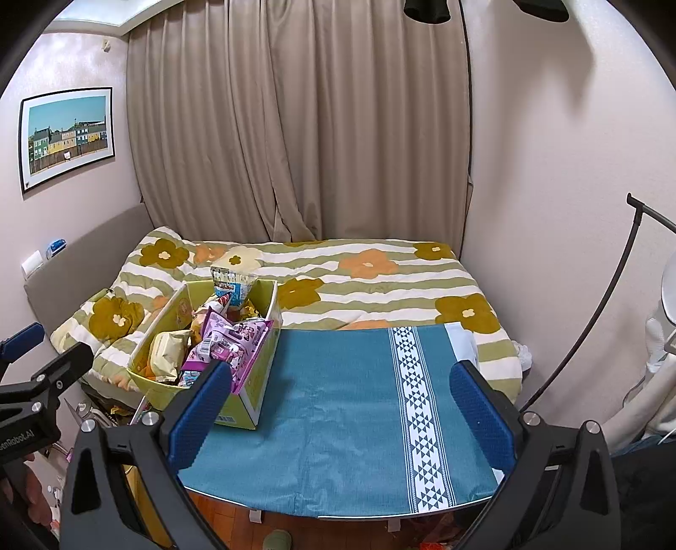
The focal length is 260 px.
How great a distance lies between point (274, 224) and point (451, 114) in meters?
1.23

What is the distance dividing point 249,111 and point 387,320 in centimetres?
130.3

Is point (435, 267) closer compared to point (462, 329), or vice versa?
point (462, 329)

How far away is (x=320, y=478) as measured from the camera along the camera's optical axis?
0.32m

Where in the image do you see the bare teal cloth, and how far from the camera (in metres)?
(338,402), 0.443 metres

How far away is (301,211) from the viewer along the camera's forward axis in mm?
1475

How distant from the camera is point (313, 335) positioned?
59.9 cm

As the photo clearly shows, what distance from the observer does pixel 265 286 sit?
57.7cm

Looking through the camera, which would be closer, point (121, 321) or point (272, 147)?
point (121, 321)

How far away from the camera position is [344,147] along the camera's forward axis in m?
1.27

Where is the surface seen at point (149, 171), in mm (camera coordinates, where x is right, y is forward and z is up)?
(-1254, 1250, 775)

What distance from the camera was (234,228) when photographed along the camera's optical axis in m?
1.59

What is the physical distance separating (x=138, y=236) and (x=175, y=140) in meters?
0.65

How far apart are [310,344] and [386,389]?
0.20 metres

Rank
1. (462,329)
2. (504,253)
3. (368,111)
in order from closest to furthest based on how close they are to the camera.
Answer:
(462,329) < (504,253) < (368,111)

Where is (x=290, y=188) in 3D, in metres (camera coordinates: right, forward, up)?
(-0.272, 1.367, 0.564)

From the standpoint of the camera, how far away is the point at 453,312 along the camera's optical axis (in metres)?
0.90

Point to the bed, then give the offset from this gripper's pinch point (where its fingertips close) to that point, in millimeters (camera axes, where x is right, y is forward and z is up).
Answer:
(380, 275), offset (188, 1036, 97)

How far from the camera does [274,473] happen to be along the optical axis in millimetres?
321
